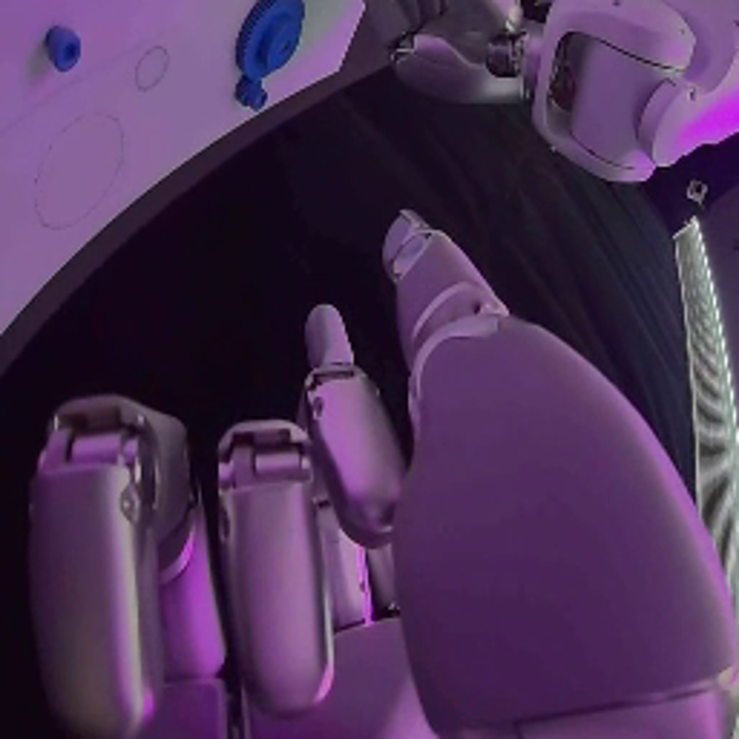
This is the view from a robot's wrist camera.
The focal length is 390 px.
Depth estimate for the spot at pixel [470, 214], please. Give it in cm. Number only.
91.2

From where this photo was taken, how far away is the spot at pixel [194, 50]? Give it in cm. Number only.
21.9

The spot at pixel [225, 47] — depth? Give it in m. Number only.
0.242

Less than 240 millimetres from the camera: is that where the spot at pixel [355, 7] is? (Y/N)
N.

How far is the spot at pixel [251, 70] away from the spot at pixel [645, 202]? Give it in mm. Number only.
2531

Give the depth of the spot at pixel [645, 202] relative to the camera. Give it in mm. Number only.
1934

